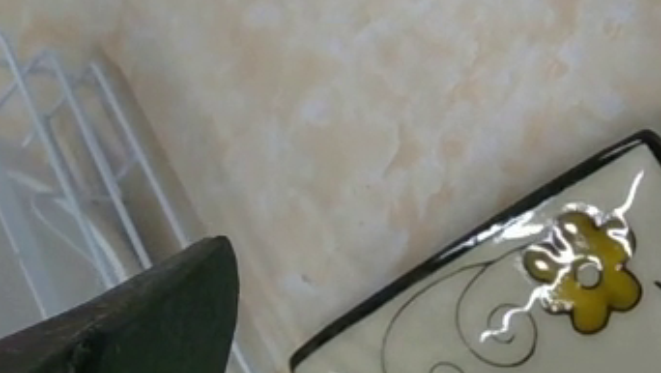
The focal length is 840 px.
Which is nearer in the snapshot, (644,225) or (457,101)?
(644,225)

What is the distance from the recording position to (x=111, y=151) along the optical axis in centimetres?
51.1

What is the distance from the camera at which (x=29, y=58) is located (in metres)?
0.55

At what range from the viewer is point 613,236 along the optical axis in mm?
310

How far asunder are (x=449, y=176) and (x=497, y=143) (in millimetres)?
29

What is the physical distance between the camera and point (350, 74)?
40.1 cm

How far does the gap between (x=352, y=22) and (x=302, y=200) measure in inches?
3.60

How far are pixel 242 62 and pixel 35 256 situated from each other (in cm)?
13.5

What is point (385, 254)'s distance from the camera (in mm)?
396

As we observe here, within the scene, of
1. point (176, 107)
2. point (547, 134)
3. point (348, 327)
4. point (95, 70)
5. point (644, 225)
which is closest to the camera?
point (644, 225)

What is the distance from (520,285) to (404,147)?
0.09 meters

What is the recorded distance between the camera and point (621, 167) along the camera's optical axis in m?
0.30

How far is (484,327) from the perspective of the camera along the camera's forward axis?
352mm

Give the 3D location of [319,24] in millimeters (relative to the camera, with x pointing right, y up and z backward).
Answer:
(-4, 79, -410)

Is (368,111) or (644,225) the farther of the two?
(368,111)

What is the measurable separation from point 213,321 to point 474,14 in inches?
9.81

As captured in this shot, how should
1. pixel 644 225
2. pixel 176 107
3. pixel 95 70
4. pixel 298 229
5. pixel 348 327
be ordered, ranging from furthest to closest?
pixel 95 70, pixel 176 107, pixel 298 229, pixel 348 327, pixel 644 225

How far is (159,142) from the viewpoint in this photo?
487mm

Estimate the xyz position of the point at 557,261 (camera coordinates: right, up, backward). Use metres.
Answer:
(0.091, -0.030, -0.325)

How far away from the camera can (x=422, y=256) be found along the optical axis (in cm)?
38.3

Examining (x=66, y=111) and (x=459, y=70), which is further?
(x=66, y=111)

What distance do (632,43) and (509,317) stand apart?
0.12 m

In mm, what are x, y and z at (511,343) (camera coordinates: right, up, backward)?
(76, -65, -345)
